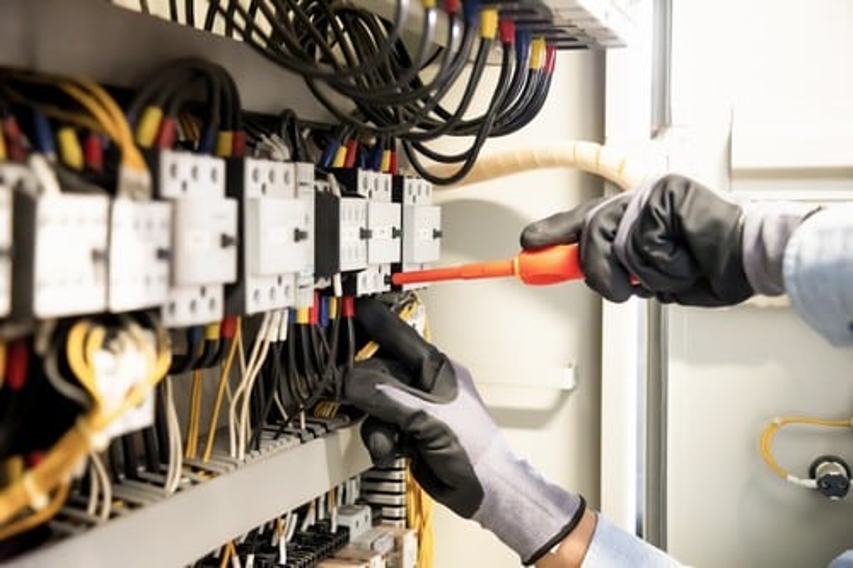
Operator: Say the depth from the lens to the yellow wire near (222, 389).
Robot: approx. 80.0 cm
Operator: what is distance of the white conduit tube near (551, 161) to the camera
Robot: approx. 104.9 cm
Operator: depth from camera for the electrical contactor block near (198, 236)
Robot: approx. 66.7 cm
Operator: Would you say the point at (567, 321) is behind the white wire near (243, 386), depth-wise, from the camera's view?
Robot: yes
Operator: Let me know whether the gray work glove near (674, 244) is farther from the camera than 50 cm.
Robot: yes
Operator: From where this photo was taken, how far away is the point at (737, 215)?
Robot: approx. 80.4 cm
